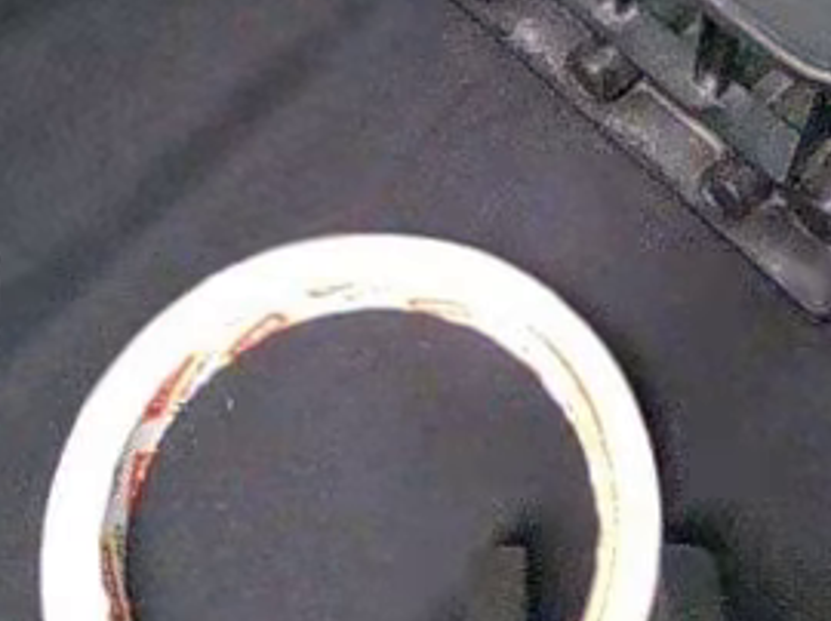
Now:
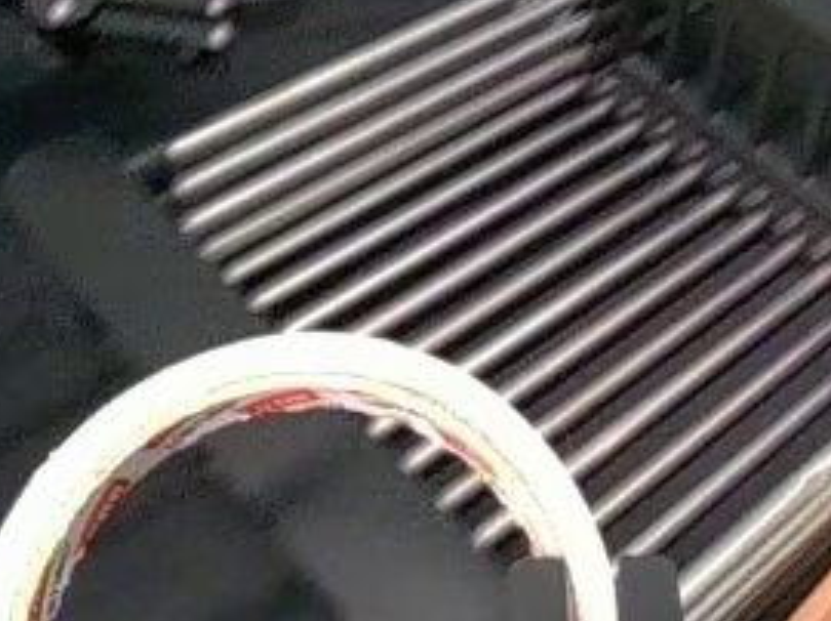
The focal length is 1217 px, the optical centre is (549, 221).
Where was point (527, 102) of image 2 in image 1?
out of view
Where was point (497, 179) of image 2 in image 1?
out of view
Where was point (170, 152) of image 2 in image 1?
out of view
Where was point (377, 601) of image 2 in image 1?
out of view
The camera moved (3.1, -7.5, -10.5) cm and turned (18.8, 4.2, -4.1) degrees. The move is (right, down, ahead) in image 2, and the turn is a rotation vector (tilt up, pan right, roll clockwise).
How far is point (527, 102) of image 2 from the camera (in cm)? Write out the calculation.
Same point in image 1: out of view, so can't triangulate
Estimated depth ≈ 47.6 cm
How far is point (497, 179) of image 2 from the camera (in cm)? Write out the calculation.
Same point in image 1: out of view, so can't triangulate
Estimated depth ≈ 45.3 cm
